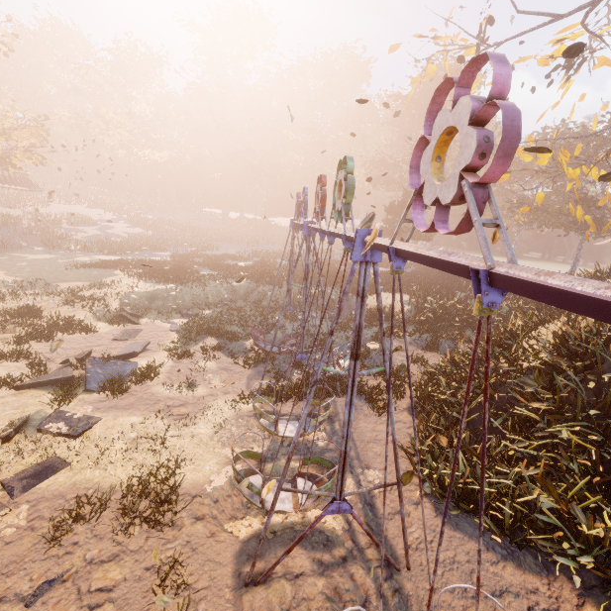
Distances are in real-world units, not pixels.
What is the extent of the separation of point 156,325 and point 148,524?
12922mm

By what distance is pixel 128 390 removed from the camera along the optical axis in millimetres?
11381

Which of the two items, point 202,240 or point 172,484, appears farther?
point 202,240

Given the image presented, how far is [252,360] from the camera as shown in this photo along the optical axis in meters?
14.2

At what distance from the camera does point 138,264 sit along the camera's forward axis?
28652 millimetres

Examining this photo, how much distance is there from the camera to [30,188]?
3896cm

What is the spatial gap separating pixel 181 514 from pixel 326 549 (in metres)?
3.18

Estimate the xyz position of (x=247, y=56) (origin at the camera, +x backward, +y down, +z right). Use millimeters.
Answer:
(-57975, -45034, -10588)

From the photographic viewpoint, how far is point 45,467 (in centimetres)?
778

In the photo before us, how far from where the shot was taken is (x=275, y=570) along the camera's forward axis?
19.5 feet

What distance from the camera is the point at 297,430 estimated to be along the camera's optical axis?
4841 millimetres

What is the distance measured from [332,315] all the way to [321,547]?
15811 millimetres

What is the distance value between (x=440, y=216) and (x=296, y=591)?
6645 millimetres

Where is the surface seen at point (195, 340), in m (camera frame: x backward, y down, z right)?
(-15.96, 1.75, -5.52)

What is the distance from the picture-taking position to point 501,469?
7648 mm

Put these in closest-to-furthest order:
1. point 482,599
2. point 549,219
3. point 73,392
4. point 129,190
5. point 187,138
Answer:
point 482,599 → point 73,392 → point 549,219 → point 129,190 → point 187,138

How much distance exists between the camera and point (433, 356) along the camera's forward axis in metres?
16.3

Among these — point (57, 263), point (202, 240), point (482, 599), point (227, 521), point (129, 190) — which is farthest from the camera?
point (129, 190)

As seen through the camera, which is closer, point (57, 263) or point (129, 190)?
point (57, 263)

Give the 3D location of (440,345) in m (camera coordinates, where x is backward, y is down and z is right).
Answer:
(-16.93, 2.14, 7.24)

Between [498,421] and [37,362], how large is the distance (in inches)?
644

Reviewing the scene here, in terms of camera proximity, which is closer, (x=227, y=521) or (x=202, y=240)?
(x=227, y=521)

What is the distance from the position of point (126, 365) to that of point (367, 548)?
11.1m
